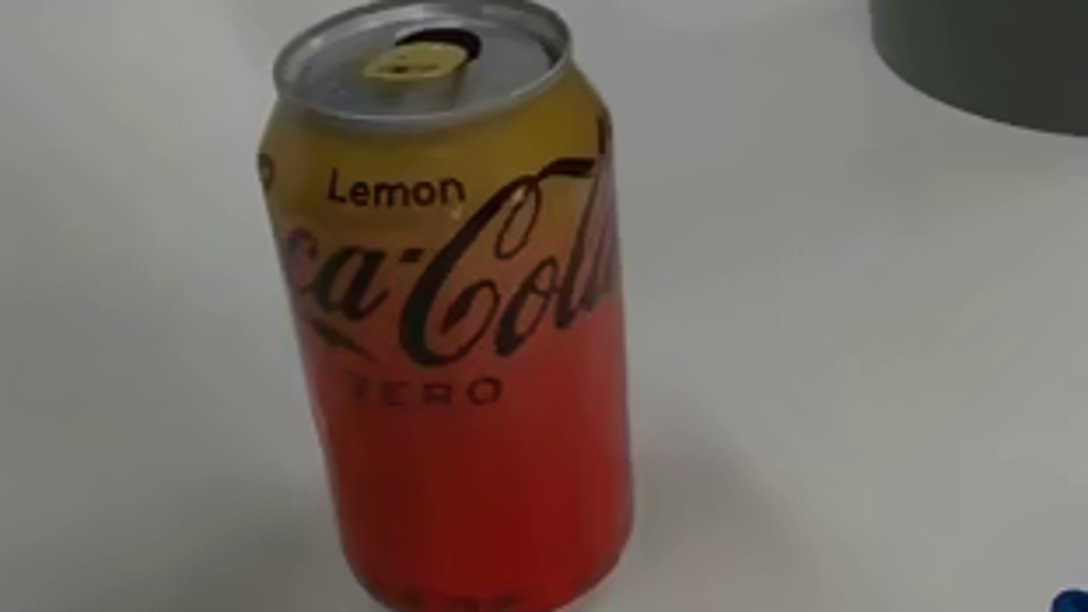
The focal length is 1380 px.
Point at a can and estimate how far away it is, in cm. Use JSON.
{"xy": [442, 225], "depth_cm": 23.3}
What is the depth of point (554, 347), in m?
0.256
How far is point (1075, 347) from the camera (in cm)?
36.2
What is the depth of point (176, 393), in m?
0.368
